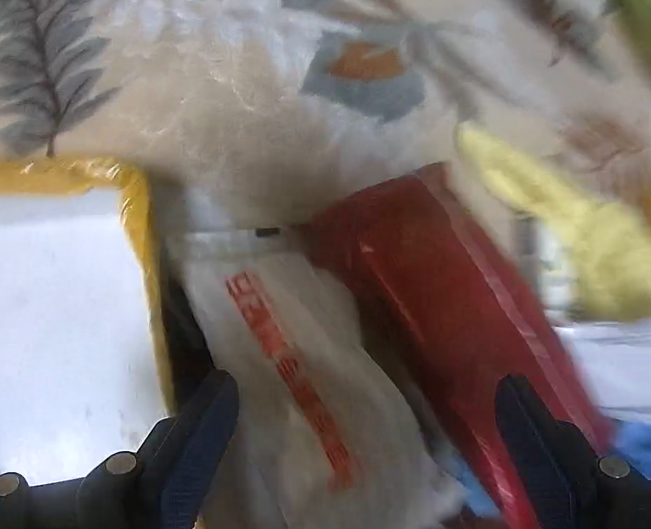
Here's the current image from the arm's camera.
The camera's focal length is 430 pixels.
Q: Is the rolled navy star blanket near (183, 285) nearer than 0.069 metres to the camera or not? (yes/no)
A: Not in this picture
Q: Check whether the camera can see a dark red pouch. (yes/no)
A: Yes
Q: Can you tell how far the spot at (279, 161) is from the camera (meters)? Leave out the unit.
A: 0.170
